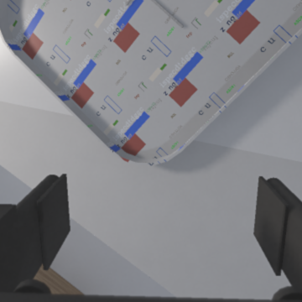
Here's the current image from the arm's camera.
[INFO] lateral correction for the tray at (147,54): left
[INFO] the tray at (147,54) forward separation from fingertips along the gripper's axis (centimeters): 25.0
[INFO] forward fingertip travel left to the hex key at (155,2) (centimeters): 24.5
